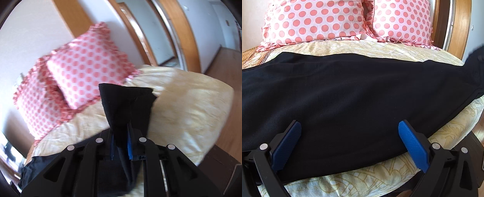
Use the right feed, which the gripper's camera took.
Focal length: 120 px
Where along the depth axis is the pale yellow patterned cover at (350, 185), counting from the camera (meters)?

Close to 0.08 m.

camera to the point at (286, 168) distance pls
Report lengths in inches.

3 in, roughly.

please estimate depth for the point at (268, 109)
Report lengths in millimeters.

105 mm, roughly.

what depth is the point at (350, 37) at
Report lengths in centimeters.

42 cm from the camera.

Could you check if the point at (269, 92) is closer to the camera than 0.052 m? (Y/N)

N

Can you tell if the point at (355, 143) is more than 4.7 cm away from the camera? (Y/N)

Y

